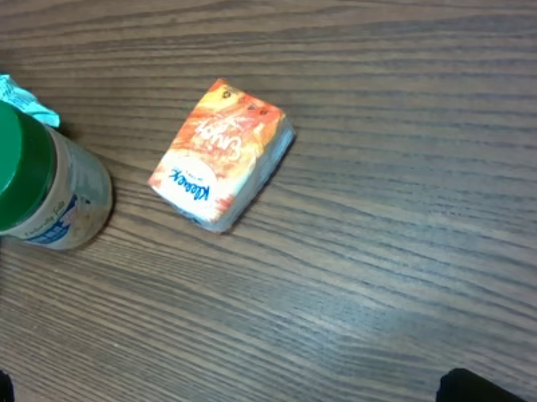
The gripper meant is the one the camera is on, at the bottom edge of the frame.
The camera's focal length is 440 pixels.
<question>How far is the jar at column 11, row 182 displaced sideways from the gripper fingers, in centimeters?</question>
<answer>Around 10.5 cm left.</answer>
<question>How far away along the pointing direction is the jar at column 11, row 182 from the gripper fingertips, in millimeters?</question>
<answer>The jar at column 11, row 182: 122 mm.</answer>
